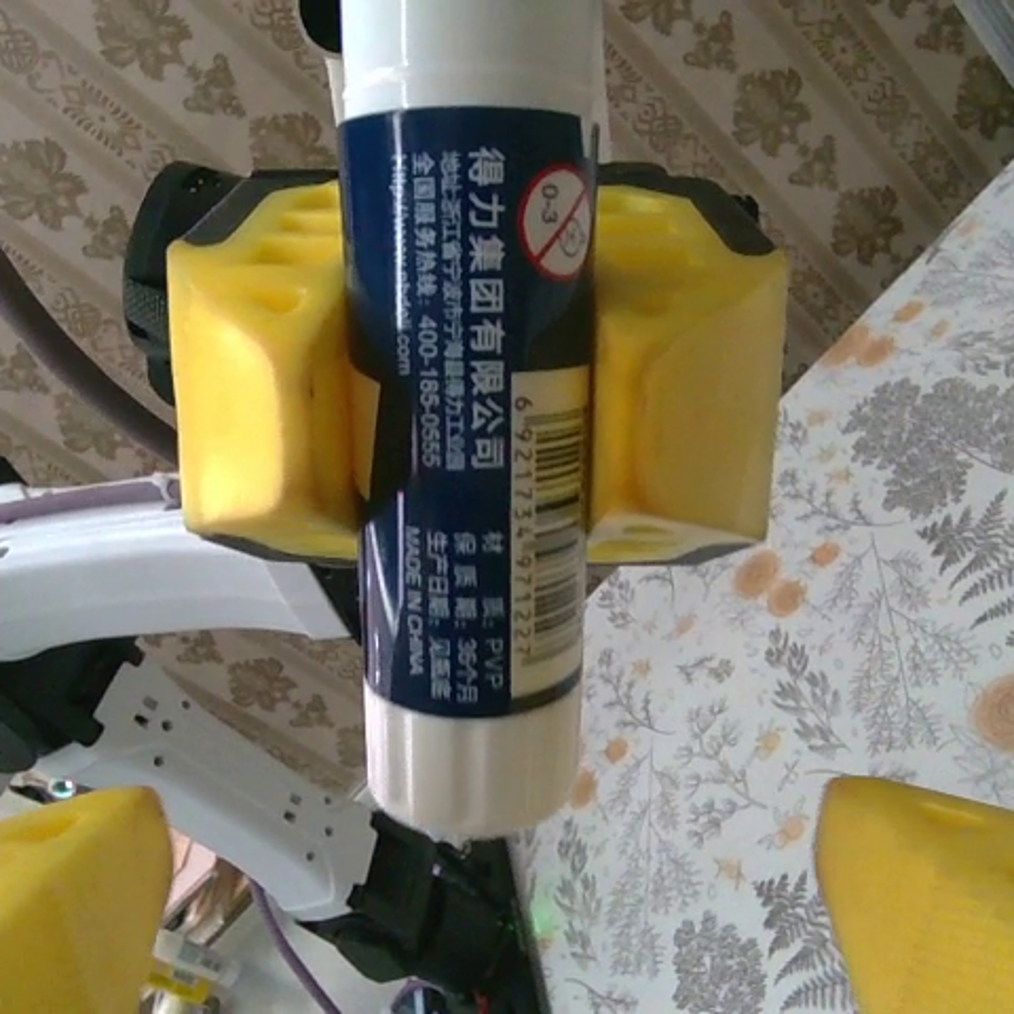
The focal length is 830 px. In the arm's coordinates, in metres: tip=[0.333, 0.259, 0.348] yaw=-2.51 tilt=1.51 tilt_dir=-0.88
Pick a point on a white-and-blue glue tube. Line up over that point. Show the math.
White-and-blue glue tube: pixel (470, 106)
Spot straight below the gripper: (494, 820)
Error right in the picture ≈ 0.051 m, after correcting for the viewing angle (in raw pixels, the point is left of the landing spot)
Error up in the picture ≈ 0.011 m
Picture right, in the arm's axes = (cos(yaw), sin(yaw)) = (cos(-2.51), sin(-2.51)) = (-0.807, -0.590)
Picture up, in the arm's axes = (-sin(yaw), cos(yaw)) = (0.590, -0.807)
Move = error right × picture right + error up × picture up = 0.051 × (-0.807, -0.590) + 0.011 × (0.590, -0.807) = (-0.035, -0.039) m
Goal = tip + move = (0.333, 0.259) + (-0.035, -0.039) = (0.298, 0.220) m
Length of the move = √((-0.035)² + (-0.039)²) = 0.052 m
Lined up before moving (within 0.02 m)? 0.052 ≥ 0.02, so no
